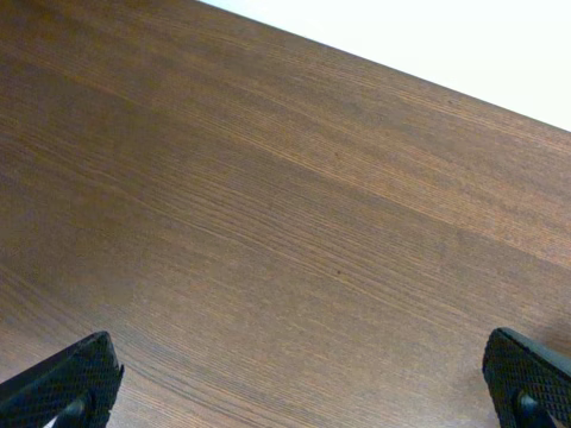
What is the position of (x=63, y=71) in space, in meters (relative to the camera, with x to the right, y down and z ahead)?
(-0.263, -0.169, 0.471)

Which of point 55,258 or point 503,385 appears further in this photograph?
point 55,258

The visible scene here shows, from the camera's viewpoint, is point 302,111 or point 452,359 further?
point 302,111

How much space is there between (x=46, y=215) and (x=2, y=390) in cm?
42.9

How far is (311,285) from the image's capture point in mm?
403

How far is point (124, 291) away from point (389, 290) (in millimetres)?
279

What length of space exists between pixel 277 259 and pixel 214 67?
0.238m

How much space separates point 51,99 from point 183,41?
16.9cm

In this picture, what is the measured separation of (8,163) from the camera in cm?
45.4

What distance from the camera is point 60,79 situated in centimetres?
46.9

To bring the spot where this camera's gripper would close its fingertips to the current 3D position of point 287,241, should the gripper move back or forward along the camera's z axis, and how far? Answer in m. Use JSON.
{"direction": "forward", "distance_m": 0.318}

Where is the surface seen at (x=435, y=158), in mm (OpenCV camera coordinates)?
(166, -61, 417)

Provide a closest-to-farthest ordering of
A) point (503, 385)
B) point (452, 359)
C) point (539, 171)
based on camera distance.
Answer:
1. point (503, 385)
2. point (452, 359)
3. point (539, 171)

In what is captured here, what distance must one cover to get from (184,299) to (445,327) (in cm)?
27.1

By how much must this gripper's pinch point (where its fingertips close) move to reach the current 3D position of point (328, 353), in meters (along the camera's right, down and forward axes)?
(0.040, 0.108, 0.294)

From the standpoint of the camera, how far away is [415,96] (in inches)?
17.02

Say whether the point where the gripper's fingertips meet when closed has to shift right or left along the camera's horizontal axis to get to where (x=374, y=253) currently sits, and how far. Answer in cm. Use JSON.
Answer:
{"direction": "right", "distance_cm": 9.0}

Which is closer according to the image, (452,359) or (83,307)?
(452,359)

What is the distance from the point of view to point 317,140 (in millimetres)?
431

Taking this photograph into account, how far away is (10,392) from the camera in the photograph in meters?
0.067

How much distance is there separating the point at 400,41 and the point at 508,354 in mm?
379

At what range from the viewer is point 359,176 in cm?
42.0

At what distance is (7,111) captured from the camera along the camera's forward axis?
1.530ft

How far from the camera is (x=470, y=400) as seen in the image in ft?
1.214

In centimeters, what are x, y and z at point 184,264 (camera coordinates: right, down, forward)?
(-10.6, 5.4, 41.7)

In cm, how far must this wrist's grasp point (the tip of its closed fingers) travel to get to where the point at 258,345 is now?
31.9

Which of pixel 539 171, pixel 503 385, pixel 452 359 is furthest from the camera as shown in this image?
pixel 539 171
